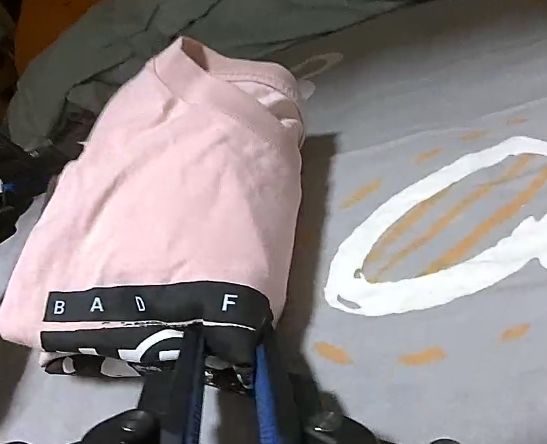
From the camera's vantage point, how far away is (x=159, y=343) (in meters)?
0.12

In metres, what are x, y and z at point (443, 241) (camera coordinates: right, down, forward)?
(0.059, 0.006, 0.131)

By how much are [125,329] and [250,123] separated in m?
0.10

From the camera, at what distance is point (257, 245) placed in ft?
0.44

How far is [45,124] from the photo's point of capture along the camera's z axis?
2.051 feet

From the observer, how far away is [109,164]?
16.3 cm

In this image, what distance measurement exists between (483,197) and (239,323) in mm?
99

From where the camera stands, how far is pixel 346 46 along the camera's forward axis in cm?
39.7

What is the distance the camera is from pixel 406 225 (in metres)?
0.15

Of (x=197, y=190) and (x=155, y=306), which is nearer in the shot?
(x=155, y=306)

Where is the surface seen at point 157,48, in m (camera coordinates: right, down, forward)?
(-0.183, -0.288, 0.602)

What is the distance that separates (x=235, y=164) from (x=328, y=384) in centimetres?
8.5

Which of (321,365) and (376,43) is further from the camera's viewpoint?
(376,43)

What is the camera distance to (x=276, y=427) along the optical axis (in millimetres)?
75

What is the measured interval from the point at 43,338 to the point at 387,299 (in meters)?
0.12

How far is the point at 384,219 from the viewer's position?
0.505 ft

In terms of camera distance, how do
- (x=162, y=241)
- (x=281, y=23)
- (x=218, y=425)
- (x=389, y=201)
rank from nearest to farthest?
1. (x=218, y=425)
2. (x=162, y=241)
3. (x=389, y=201)
4. (x=281, y=23)

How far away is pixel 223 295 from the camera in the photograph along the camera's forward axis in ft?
0.39

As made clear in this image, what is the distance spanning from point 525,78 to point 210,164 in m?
0.18

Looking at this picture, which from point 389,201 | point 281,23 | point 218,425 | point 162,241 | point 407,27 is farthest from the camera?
point 281,23

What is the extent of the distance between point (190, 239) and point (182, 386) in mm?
57

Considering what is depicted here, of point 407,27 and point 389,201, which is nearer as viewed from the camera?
point 389,201

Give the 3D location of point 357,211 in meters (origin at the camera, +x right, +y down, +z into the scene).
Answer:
(0.035, -0.005, 0.166)
